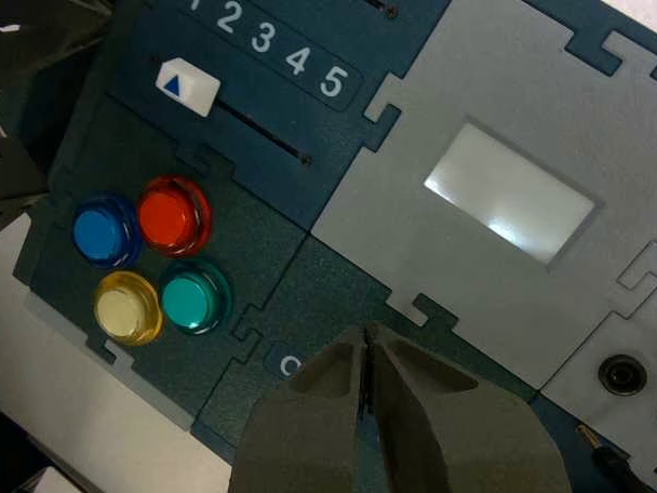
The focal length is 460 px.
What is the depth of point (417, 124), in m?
0.154
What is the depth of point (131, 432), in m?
0.320
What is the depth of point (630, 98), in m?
0.137
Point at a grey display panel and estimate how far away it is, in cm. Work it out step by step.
Position in the image: (508, 192)
Endpoints: (436, 301), (627, 39)
Apparent size = sqrt((627 - 436)**2 + (301 - 39)**2) = 324 px
Physical size ~ 9.9 cm
Distance from the camera = focal length * physical size / apparent size = 460 * 9.9 / 324 = 14.1 cm
